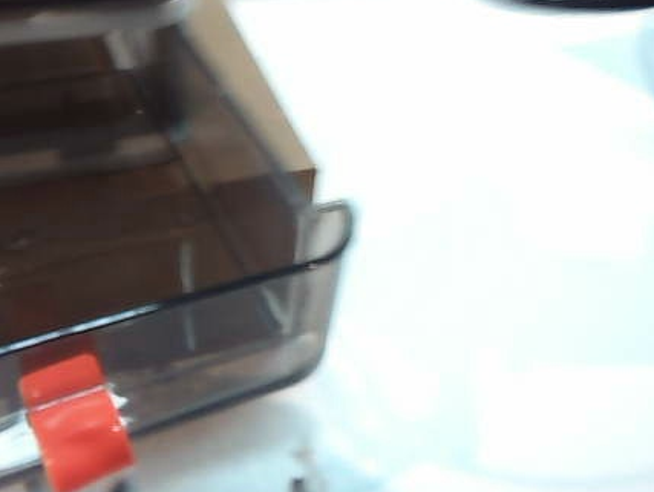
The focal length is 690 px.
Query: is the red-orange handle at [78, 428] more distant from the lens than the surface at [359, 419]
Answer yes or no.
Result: no
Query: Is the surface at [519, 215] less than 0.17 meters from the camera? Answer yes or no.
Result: no
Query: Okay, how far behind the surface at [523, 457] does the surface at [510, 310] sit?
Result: roughly 0.060 meters
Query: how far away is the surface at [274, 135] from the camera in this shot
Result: roughly 0.261 meters
